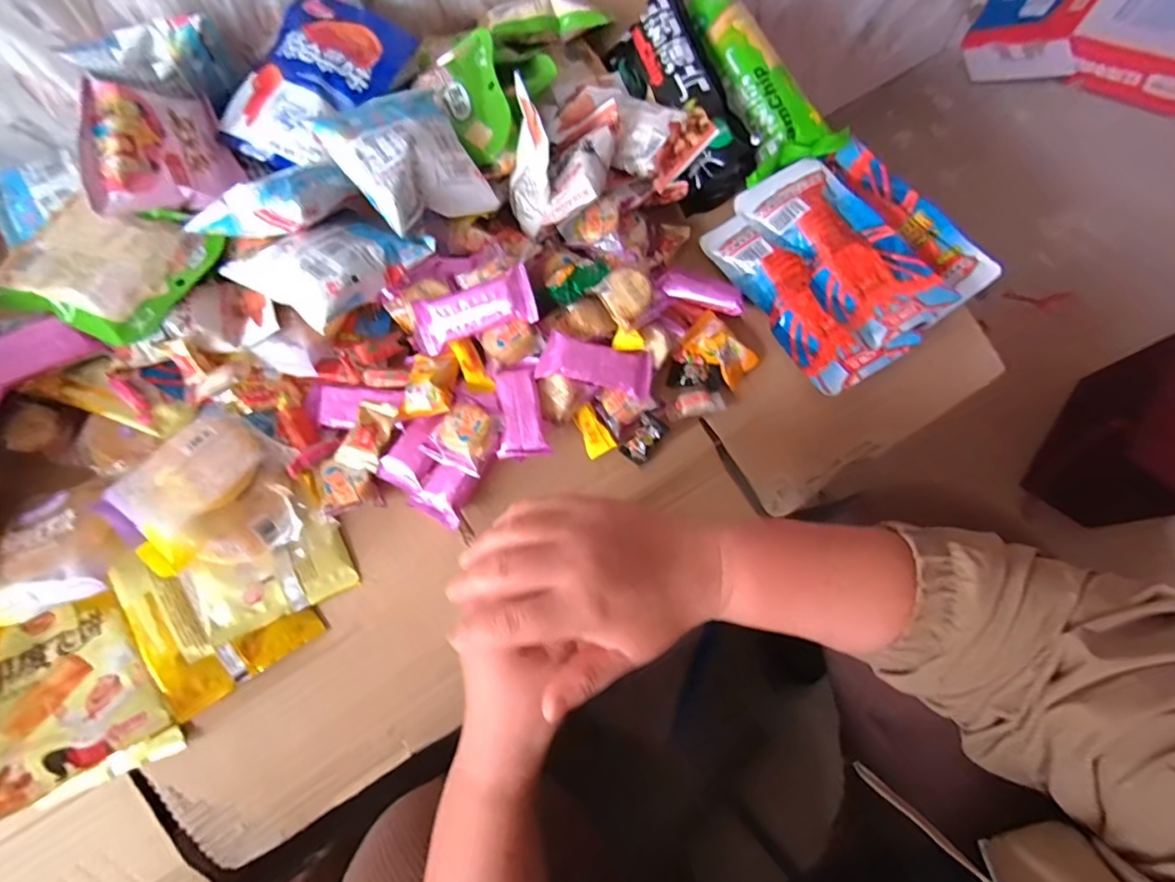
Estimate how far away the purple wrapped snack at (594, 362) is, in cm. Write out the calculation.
Edge pixels: (540, 354), (653, 379)
Physical size ≈ 9.6 cm
Size in the image = √((653 - 540)² + (379 - 354)²) = 116 px
Focal length ≈ 530 px
Distance from the camera = focal length × physical size / size in the image = 530 × 9.6 / 116 = 43.9 cm
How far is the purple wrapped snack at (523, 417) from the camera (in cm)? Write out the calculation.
Edge pixels: (511, 368), (525, 456)
Physical size ≈ 7.4 cm
Size in the image = √((525 - 511)² + (456 - 368)²) = 89 px
Distance from the camera = focal length × physical size / size in the image = 530 × 7.4 / 89 = 44.1 cm
